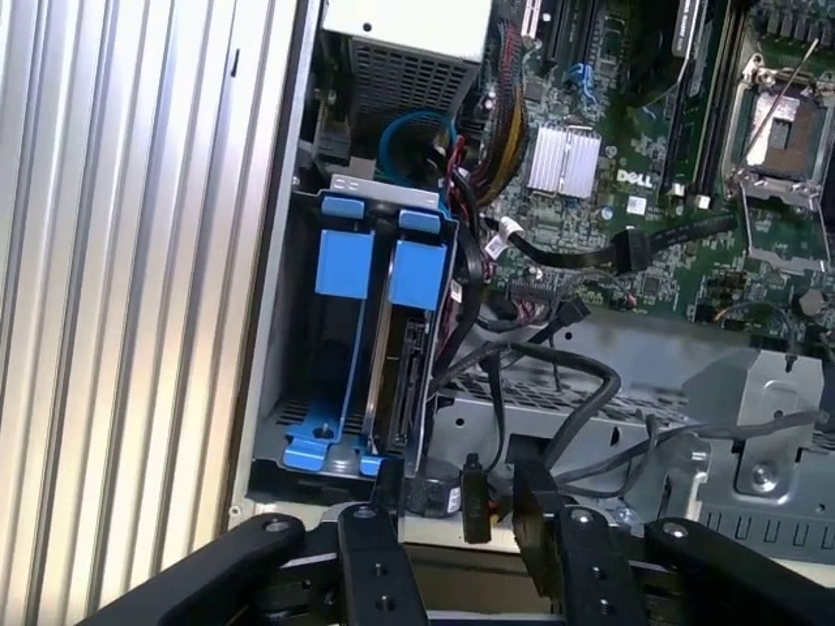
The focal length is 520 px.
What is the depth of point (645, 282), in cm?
36.3
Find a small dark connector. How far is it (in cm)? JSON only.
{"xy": [633, 251], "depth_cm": 35.1}
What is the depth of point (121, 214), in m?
0.343
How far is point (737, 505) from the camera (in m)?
0.296
